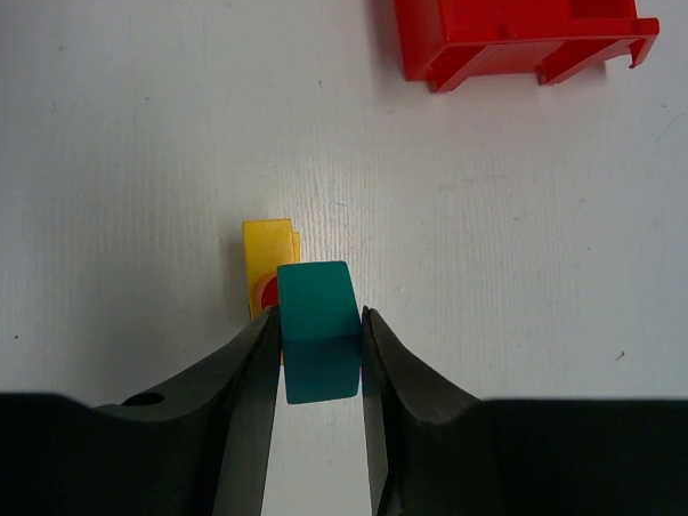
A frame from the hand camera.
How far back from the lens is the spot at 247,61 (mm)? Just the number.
289

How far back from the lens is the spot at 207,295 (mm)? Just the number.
280

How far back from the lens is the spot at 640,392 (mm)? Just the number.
354

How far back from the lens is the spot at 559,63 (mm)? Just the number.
311

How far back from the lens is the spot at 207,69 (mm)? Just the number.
283

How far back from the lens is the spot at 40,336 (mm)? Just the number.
258

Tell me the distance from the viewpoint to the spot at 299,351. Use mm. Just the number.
135

